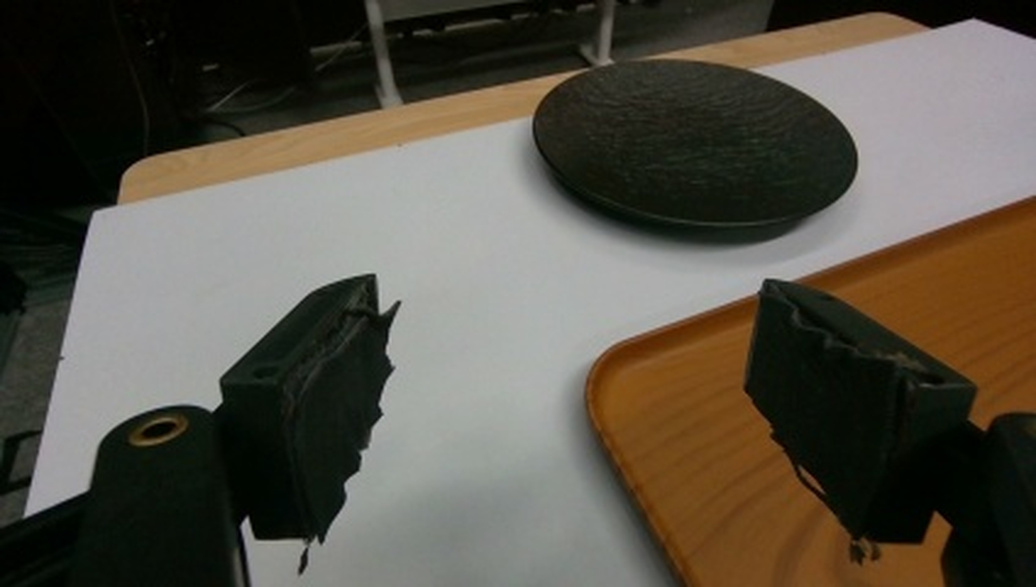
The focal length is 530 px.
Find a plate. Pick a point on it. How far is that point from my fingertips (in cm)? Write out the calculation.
Where the fingertips would meet: at (563, 329), depth ≈ 11.4 cm
Plate: at (695, 140), depth ≈ 37.0 cm
Forward = object depth - fingertip depth = 37.0 - 11.4 = 25.6 cm
Right of the fingertips ≈ 11.4 cm
Down from the fingertips ≈ -11.5 cm
Total distance = √(forward² + right² + down²) = √(25.6² + 11.4² + (-11.5)²) = 30.3 cm
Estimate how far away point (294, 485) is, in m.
0.069
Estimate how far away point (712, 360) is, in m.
0.249
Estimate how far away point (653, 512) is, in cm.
19.5
